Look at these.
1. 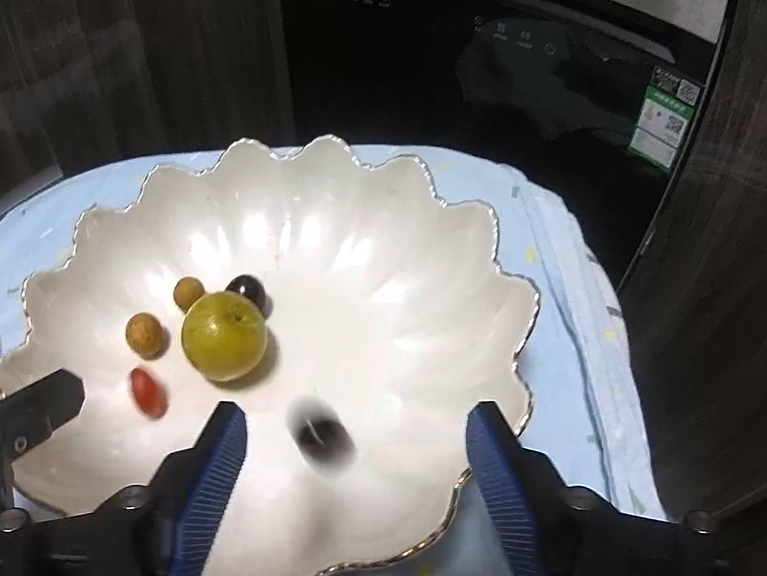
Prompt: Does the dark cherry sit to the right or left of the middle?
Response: Left

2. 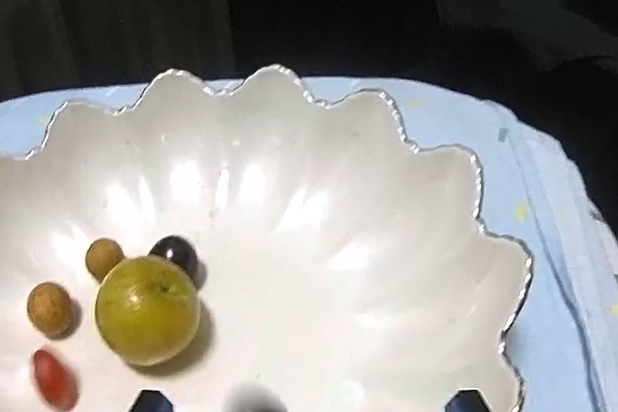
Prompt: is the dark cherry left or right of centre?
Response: Left

